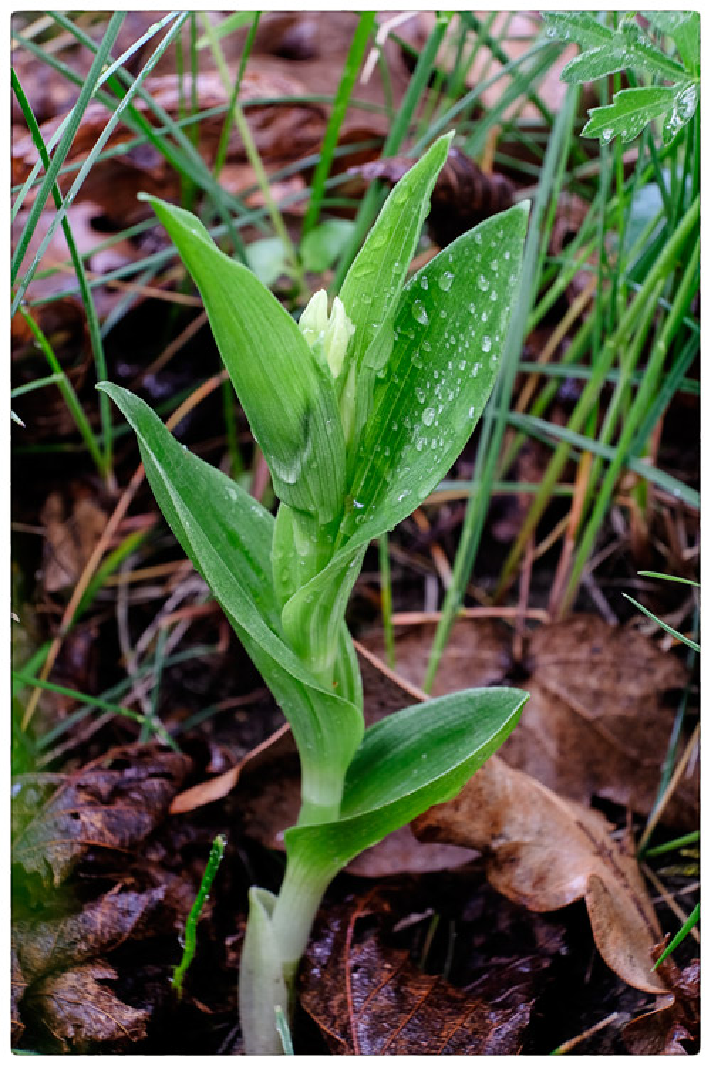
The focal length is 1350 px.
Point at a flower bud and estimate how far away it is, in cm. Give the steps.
Pixel: (327, 329)
Opposite edges: (314, 293), (339, 374)
Size in the image = √((339 − 314)² + (374 − 293)²) = 85 px
Real size ≈ 1.3 cm
Distance from the camera = focal length × real size ÷ size in the image = 1350 × 1.3 ÷ 85 = 20.6 cm
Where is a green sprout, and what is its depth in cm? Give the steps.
Pixel: (341, 496)
Opposite edges: (278, 1051), (441, 141)
Size in the image = √((441 − 278)² + (1051 − 141)²) = 924 px
Real size ≈ 15.2 cm
Distance from the camera = focal length × real size ÷ size in the image = 1350 × 15.2 ÷ 924 = 22.2 cm
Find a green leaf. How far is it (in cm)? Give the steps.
Pixel: (248, 590)
Opposite edges: (108, 383), (344, 769)
Size in the image = √((344 − 108)² + (769 − 383)²) = 452 px
Real size ≈ 7.8 cm
Distance from the camera = focal length × real size ÷ size in the image = 1350 × 7.8 ÷ 452 = 23.3 cm
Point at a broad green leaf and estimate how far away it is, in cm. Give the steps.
Pixel: (421, 400)
Opposite edges: (306, 643), (511, 208)
Size in the image = √((511 − 306)² + (643 − 208)²) = 481 px
Real size ≈ 7.8 cm
Distance from the camera = focal length × real size ÷ size in the image = 1350 × 7.8 ÷ 481 = 21.9 cm
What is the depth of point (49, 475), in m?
0.351
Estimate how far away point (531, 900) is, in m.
0.258
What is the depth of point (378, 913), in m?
0.263
